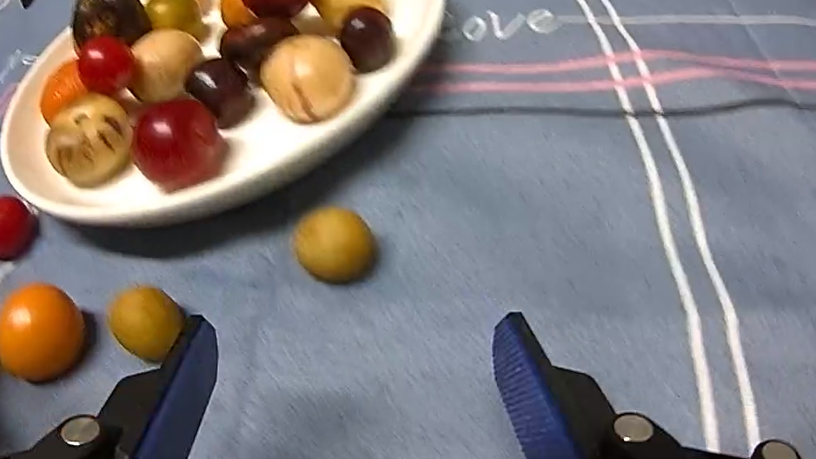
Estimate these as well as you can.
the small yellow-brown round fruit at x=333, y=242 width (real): 1.1 in
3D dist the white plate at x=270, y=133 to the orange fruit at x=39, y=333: 5.2 in
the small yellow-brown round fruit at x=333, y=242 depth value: 6.9 in
